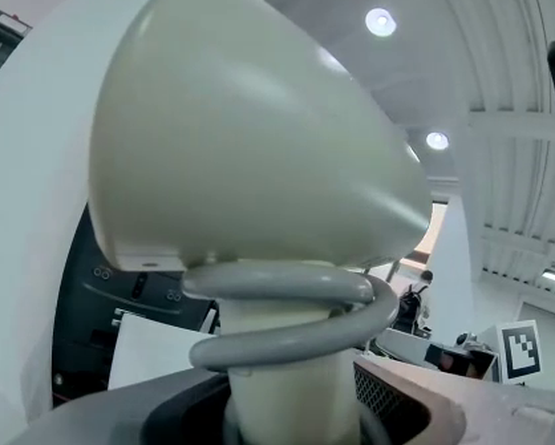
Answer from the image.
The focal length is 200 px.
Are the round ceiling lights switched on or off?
The round ceiling lights are switched on.
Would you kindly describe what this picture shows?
The picture shows a close view of a pale, hair dryer-like object with a grey cord looped around its narrow lower part, in a bright room with ceiling lights and a black-and-white square marker in the background.
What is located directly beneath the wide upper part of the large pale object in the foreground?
A narrow section encircled by grey loops
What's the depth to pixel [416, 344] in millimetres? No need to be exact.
approx. 153mm
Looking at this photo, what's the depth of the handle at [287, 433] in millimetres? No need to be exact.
approx. 50mm
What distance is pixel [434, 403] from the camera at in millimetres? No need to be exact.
approx. 38mm
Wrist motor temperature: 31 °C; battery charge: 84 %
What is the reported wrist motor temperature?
31 °C
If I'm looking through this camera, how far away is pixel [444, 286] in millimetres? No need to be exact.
approx. 3330mm
